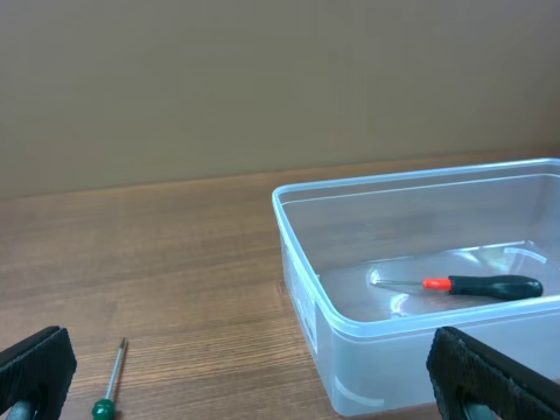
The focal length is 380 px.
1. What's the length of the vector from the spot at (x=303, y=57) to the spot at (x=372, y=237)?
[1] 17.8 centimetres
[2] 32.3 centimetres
[2]
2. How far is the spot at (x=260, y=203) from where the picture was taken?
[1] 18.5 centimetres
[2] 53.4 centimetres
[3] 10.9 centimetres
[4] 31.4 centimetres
[2]
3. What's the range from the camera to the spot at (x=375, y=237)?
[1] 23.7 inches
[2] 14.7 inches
[2]
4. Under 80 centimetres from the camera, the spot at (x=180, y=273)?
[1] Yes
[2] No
[1]
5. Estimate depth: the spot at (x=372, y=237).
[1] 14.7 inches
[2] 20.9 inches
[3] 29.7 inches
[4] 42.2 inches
[1]
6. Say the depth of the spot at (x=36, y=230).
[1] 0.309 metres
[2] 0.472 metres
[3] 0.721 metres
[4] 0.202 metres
[2]
